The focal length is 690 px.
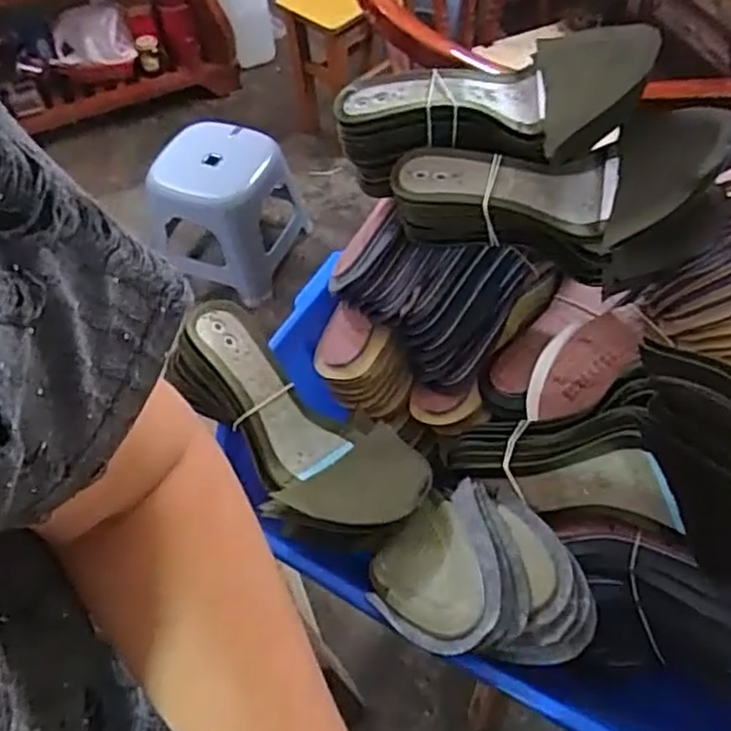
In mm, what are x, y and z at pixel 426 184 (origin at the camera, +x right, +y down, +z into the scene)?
(51, -151, 567)

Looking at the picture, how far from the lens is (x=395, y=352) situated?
66.3cm

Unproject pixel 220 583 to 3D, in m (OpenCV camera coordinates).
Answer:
(-0.063, 0.095, 0.305)

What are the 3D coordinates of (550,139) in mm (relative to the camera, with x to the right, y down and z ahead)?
(141, -173, 520)

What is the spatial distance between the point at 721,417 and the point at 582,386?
164 millimetres

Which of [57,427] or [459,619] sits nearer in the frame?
[57,427]

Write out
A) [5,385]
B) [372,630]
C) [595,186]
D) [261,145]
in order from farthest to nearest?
[261,145] > [372,630] > [595,186] > [5,385]

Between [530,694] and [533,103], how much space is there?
0.453 m

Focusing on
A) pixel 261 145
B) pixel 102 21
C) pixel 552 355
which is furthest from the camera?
pixel 102 21

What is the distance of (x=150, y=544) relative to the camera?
300mm

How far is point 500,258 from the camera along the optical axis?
0.641 metres

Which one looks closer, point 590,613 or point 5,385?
point 5,385

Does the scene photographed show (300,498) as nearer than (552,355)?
Yes

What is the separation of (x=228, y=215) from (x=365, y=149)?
1.066 m

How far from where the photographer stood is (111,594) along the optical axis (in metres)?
0.305

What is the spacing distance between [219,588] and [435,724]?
1.008m

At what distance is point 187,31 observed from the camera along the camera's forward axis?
205.4 centimetres

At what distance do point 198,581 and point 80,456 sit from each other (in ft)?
0.308

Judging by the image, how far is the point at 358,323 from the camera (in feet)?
2.228

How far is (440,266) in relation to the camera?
2.069 feet

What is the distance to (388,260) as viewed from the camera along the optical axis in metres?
0.642

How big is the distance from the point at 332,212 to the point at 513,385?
4.326 feet

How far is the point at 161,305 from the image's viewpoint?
0.247 m
